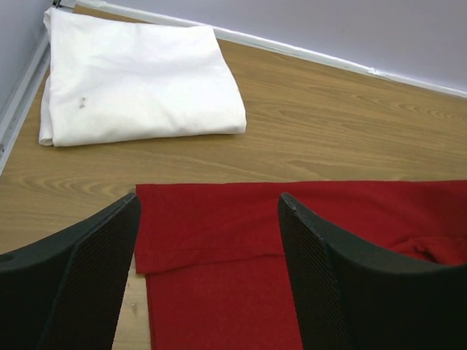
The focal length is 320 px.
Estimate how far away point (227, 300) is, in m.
0.35
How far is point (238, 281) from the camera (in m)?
0.36
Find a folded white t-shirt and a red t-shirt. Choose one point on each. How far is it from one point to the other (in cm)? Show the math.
Folded white t-shirt: at (139, 84), depth ~ 41.4 cm
Red t-shirt: at (218, 238), depth ~ 37.8 cm
Offset across the image ~ 22.0 cm
Depth offset = 41.4 - 37.8 = 3.6 cm
Distance = sqrt(offset across the image**2 + depth offset**2) = sqrt(22.0**2 + 3.6**2) = 22.3 cm
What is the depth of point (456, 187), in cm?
52.6
